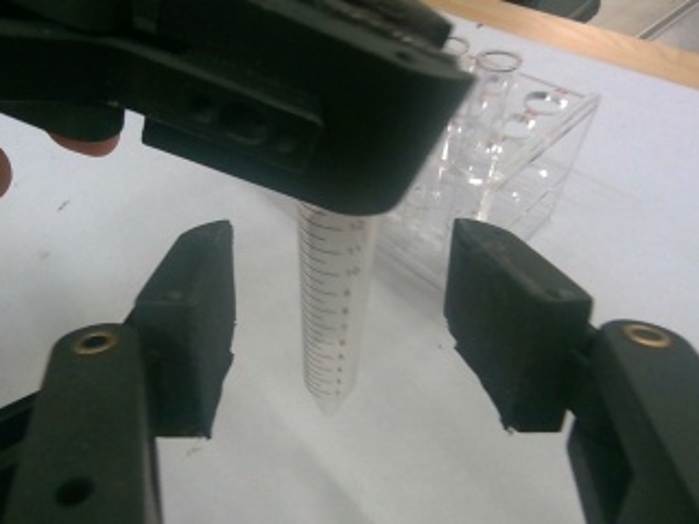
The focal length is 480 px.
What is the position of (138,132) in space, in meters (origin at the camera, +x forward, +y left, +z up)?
(0.327, 0.151, 0.093)

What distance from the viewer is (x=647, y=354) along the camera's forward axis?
0.07 meters

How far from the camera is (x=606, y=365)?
71 millimetres

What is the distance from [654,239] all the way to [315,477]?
209 millimetres

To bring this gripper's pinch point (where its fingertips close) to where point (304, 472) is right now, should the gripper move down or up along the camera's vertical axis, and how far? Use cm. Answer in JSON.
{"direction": "down", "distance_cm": 7.4}

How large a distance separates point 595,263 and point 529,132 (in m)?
0.09

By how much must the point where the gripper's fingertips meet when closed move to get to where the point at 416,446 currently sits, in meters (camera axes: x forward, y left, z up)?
(0.074, -0.027, -0.065)

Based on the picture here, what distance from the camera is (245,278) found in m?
0.24

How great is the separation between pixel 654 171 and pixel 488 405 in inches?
7.46

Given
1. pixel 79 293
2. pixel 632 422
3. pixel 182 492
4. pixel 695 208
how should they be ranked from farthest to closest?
pixel 695 208, pixel 79 293, pixel 182 492, pixel 632 422

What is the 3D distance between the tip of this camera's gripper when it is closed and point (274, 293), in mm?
128

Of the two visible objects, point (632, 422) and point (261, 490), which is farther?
point (261, 490)

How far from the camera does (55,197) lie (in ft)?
0.93

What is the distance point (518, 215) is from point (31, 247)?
25.9 centimetres

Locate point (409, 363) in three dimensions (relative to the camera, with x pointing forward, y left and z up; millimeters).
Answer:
(210, -26, -44)

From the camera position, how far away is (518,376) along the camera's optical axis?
82 millimetres

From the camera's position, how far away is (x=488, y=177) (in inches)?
7.28

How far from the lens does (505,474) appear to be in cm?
18.0

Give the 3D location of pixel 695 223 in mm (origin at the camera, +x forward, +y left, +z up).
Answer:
(265, -181, 20)

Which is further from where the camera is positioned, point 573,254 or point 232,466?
point 573,254

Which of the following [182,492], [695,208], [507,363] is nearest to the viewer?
[507,363]

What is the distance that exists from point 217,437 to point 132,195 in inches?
6.63

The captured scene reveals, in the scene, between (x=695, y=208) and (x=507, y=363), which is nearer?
(x=507, y=363)

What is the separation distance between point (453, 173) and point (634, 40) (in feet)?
1.19

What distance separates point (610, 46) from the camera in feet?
1.42

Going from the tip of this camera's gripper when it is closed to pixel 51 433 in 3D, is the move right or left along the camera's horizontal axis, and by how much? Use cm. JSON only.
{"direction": "left", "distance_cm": 3.3}

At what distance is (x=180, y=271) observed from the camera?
8.0 centimetres
